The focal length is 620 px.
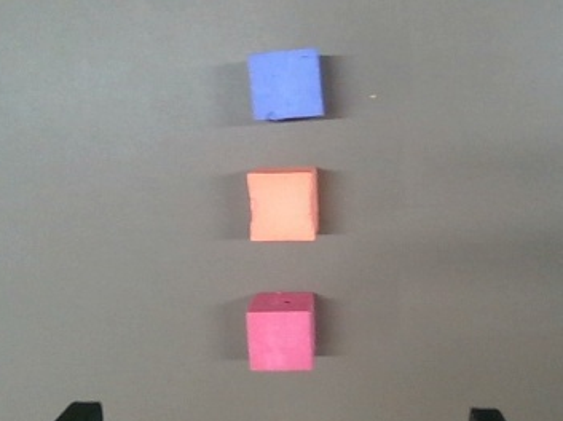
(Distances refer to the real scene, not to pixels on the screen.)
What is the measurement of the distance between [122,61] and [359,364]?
1.280 feet

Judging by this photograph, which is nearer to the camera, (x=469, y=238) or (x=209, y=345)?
(x=469, y=238)

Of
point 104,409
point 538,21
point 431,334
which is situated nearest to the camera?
point 538,21

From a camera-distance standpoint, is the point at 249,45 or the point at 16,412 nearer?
the point at 249,45

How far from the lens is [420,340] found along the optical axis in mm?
634

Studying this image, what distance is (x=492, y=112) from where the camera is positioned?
591 millimetres

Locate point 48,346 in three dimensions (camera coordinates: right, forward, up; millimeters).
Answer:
(-247, 674, -145)

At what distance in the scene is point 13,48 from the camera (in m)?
0.627

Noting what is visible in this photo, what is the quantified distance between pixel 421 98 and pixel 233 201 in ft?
0.700

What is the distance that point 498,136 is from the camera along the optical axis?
59.4 cm

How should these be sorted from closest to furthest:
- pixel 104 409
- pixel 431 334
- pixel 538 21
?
pixel 538 21 → pixel 431 334 → pixel 104 409

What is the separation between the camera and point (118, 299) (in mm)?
658

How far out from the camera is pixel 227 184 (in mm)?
629

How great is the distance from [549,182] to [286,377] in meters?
0.336

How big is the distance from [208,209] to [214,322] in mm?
120

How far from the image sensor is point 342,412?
2.146 ft

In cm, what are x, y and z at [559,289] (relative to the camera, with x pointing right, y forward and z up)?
(28.3, 61.1, -8.1)

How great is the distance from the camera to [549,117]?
58.6 cm

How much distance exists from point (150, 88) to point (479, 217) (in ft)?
1.152

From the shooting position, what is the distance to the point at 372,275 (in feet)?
2.062

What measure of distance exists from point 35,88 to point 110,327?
25.6 centimetres

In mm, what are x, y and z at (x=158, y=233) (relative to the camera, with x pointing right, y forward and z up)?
(-125, 644, -24)
